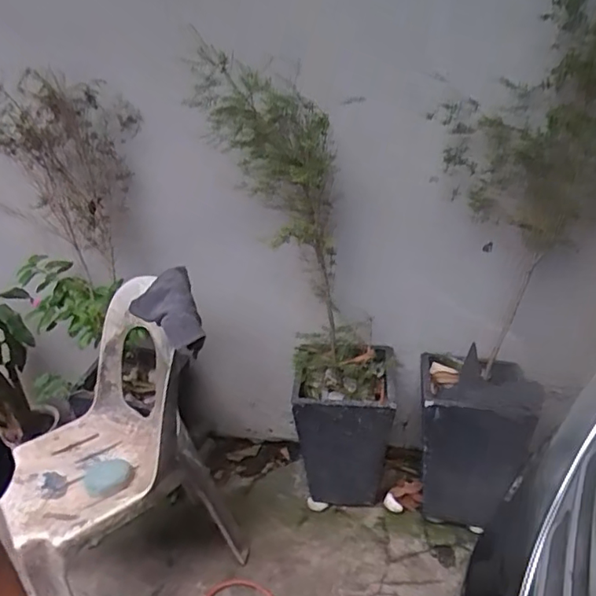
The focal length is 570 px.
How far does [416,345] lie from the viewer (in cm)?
182.7

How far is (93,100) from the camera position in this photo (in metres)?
1.69

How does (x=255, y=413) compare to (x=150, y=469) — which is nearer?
(x=150, y=469)

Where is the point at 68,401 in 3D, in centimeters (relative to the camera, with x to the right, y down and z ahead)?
(-71.6, 32.2, 176.2)

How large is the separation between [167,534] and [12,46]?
143.5 cm

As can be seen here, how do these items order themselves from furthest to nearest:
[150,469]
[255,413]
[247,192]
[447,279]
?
[255,413]
[447,279]
[247,192]
[150,469]

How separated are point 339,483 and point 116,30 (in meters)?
1.55

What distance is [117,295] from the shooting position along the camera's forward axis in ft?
5.42

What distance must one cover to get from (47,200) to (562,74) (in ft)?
4.63

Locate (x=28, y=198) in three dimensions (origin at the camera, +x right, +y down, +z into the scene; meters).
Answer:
(-0.798, -0.295, 1.677)

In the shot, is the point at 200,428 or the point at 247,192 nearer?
the point at 247,192

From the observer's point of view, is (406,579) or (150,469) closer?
(150,469)

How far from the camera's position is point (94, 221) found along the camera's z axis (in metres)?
1.77

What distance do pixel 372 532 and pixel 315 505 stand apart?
0.676 ft

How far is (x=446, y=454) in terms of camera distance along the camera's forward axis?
1.64m

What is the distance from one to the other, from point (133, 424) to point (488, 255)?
1119 millimetres

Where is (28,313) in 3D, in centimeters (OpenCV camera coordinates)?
(-89.0, 5.1, 187.0)

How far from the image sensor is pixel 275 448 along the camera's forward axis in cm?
210.8

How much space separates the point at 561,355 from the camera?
1.67m

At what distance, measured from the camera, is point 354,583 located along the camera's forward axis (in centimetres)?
156.9

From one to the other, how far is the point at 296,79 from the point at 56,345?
3.690 feet

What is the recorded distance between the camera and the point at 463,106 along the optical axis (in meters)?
1.41

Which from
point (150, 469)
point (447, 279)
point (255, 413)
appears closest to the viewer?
point (150, 469)
